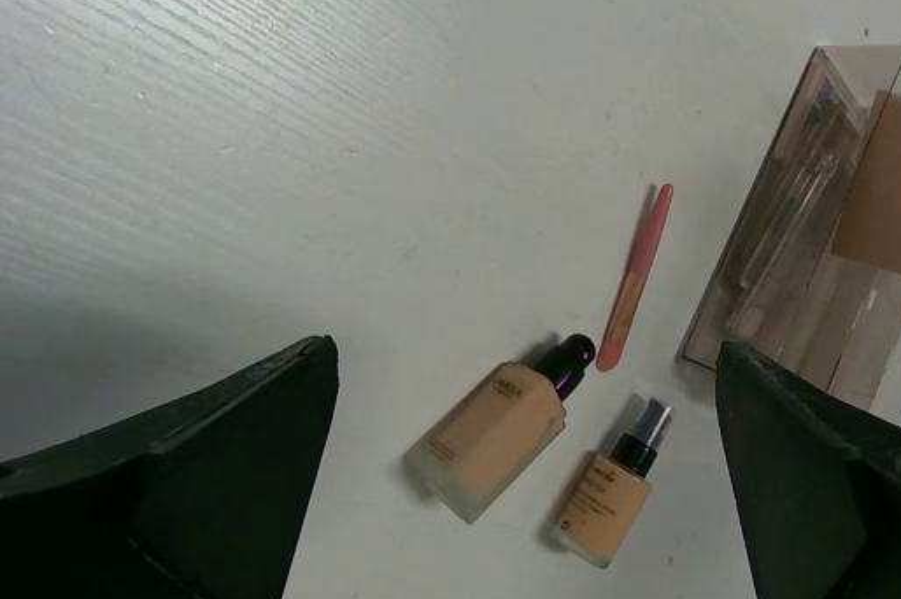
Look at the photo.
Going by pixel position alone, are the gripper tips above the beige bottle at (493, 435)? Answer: yes
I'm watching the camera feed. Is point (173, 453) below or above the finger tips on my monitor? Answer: below
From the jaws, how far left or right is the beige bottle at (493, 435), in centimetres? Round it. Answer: left by 2 cm
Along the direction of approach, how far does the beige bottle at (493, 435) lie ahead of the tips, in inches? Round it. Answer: about 2 in
